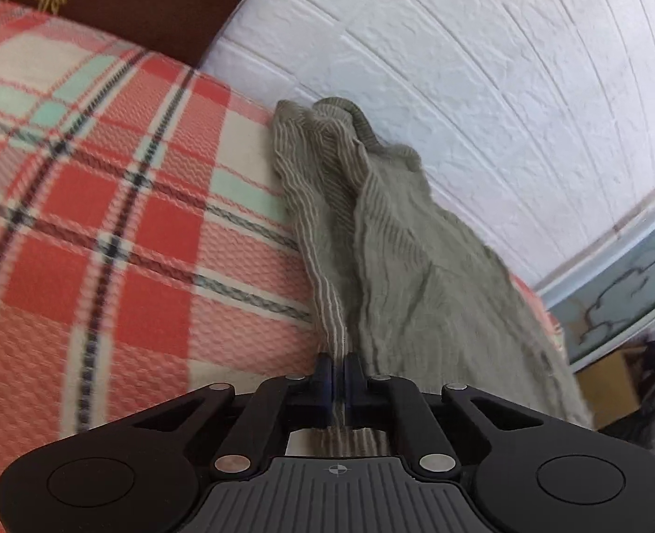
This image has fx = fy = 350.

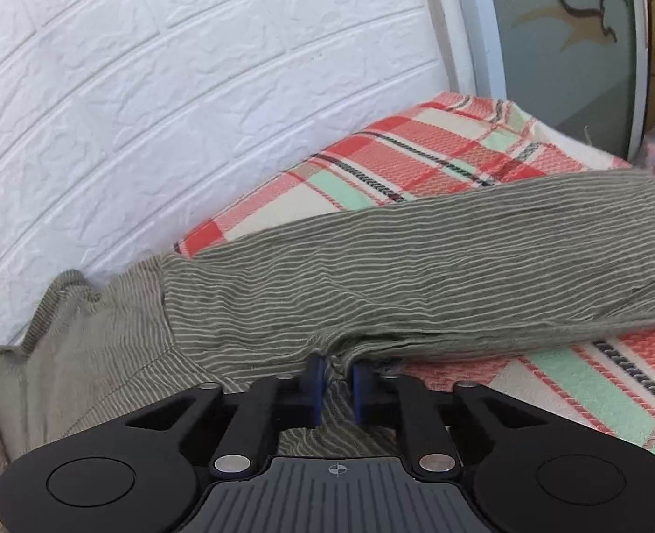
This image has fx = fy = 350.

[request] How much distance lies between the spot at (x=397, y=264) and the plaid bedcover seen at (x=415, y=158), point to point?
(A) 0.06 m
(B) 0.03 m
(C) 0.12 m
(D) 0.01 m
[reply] C
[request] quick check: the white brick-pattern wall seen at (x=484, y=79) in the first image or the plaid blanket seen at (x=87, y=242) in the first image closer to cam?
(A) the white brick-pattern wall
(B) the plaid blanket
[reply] B
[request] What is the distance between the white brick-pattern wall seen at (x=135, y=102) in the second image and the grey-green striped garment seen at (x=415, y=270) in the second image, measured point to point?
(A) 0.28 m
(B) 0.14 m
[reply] A
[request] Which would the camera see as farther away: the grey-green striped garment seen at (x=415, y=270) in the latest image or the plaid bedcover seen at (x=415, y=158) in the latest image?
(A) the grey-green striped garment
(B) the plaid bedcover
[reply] B
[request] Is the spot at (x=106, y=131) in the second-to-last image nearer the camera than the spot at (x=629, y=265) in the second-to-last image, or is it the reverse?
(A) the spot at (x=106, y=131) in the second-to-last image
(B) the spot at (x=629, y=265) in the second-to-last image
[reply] A
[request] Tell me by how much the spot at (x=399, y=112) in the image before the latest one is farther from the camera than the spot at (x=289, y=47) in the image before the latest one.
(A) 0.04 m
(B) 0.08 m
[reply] B
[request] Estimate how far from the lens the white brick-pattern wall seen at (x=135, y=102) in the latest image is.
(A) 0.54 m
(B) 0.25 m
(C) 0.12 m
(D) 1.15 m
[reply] B
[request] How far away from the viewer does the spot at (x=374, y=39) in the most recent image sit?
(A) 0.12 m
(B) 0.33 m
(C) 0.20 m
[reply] B
